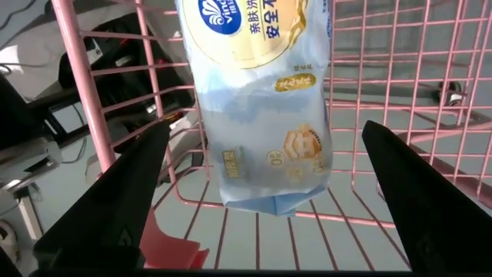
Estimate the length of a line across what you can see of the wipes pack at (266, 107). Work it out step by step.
Physical size ≈ 6.9 cm
Edge pixels: (200, 108), (325, 107)
Size in pixels = √((325 - 200)² + (108 - 107)²) = 125 px
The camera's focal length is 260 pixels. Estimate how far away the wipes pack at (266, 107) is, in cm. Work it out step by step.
Distance = focal length · physical size / size in pixels = 260 · 6.9 / 125 = 14.4 cm
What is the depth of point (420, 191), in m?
0.086
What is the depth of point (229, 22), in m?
0.130
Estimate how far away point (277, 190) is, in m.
0.153
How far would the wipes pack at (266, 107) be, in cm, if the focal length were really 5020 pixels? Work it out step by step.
Distance = focal length · physical size / size in pixels = 5020 · 6.9 / 125 = 277.1 cm
